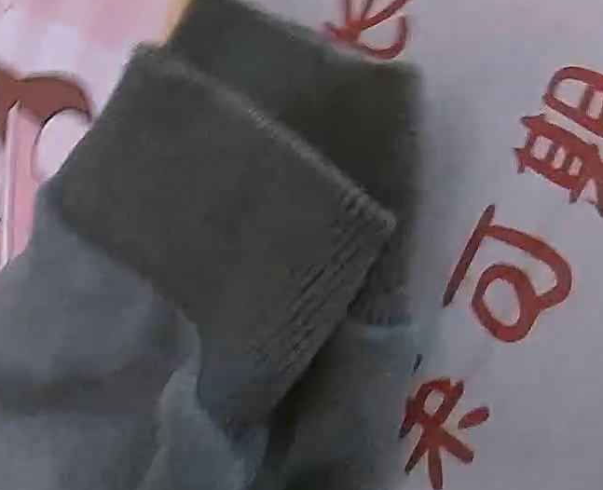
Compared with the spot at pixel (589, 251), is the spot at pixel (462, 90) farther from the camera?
Yep

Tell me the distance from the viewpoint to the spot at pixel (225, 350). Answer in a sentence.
I'd estimate 141 millimeters.

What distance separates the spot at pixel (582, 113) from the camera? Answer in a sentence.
It's 139 millimeters away.

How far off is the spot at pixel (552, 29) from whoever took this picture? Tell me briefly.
Roughly 145 millimeters.

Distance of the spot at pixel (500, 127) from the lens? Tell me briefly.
151 millimeters.

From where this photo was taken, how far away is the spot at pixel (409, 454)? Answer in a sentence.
The spot at pixel (409, 454) sits about 154 millimeters away.

